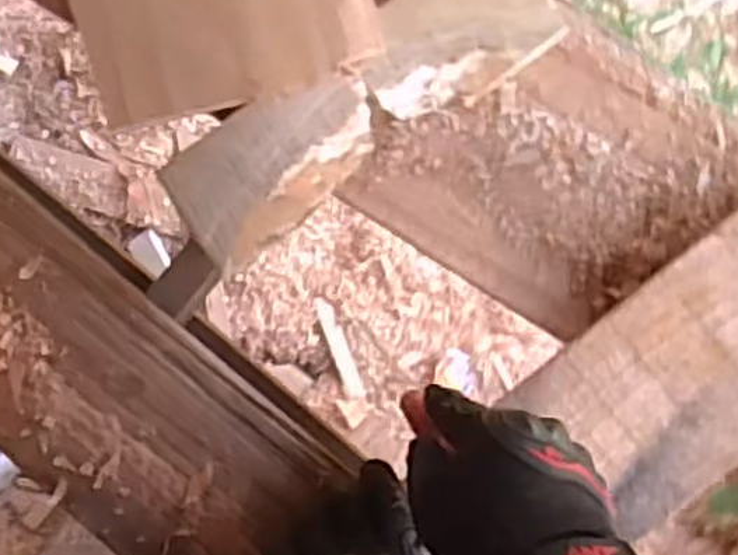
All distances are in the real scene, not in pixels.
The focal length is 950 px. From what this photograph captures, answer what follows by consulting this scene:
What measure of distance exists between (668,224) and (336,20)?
26.6cm

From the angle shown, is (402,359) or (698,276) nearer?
(698,276)

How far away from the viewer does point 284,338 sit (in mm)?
1335

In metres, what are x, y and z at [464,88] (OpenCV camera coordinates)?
(0.064, -0.130, 0.677)

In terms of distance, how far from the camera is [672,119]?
0.722 meters

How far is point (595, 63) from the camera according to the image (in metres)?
0.724

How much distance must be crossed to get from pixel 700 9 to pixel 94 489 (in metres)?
1.773

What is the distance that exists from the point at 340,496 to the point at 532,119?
0.960 ft

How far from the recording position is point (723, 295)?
2.048 ft

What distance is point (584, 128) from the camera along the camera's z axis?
2.255 feet

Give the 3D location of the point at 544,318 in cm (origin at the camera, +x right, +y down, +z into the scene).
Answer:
(12.0, 2.9, 68.4)

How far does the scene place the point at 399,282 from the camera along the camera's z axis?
1.427m

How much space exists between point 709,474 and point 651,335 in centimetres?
9.1

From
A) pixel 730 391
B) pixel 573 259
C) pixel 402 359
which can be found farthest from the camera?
pixel 402 359

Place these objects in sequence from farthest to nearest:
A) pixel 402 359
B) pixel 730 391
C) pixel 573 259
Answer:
pixel 402 359
pixel 573 259
pixel 730 391

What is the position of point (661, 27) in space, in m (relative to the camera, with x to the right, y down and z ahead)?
(0.582, -0.502, 2.013)

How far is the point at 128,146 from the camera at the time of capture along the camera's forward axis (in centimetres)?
131.4

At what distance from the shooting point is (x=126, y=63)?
2.105ft

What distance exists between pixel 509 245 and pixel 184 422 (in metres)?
0.260

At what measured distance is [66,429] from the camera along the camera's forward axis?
662 mm

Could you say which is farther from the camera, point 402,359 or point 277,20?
point 402,359

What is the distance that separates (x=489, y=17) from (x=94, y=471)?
420mm

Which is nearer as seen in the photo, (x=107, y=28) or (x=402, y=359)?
(x=107, y=28)
